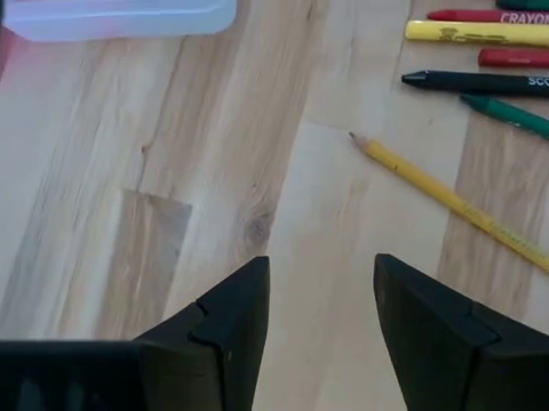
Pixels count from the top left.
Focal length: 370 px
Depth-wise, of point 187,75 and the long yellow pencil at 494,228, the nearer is the long yellow pencil at 494,228.
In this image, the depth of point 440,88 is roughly 19.2 cm.
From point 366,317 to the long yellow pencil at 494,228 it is 7.9 cm.
